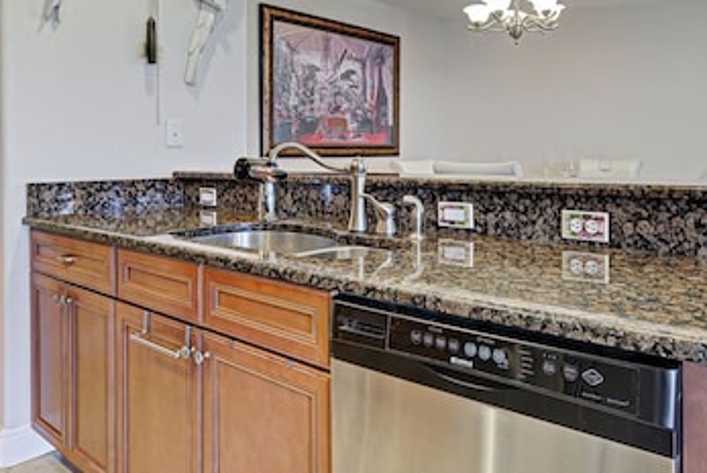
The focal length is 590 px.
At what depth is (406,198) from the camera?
1.77 metres

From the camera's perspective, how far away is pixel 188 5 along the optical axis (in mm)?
2728

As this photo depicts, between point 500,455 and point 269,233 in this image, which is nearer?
point 500,455

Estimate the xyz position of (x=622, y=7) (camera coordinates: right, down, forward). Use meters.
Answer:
(2.20, -1.87, 4.65)

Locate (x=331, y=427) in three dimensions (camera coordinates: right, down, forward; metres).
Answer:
(-0.04, 0.37, 1.17)

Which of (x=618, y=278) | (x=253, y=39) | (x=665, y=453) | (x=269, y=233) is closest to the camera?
(x=665, y=453)

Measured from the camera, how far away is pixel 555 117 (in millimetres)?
5145

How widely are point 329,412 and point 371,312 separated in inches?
9.5

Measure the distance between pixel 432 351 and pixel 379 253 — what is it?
54 centimetres

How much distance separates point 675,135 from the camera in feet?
14.7

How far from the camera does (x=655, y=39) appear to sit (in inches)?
178

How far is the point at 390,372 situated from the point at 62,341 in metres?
1.51

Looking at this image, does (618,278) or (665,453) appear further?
(618,278)

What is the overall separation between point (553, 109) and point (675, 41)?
110cm

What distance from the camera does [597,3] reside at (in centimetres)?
475

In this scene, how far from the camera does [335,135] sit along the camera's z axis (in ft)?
15.6

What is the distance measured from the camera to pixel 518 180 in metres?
1.62

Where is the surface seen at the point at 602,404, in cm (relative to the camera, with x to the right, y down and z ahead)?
(33, 22, 78)

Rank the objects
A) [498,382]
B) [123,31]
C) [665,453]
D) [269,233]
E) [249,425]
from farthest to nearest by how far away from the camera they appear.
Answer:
1. [123,31]
2. [269,233]
3. [249,425]
4. [498,382]
5. [665,453]

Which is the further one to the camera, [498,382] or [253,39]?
[253,39]

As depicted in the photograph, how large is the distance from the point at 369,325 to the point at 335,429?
0.23 m

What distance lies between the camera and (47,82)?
235 cm

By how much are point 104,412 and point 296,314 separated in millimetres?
990
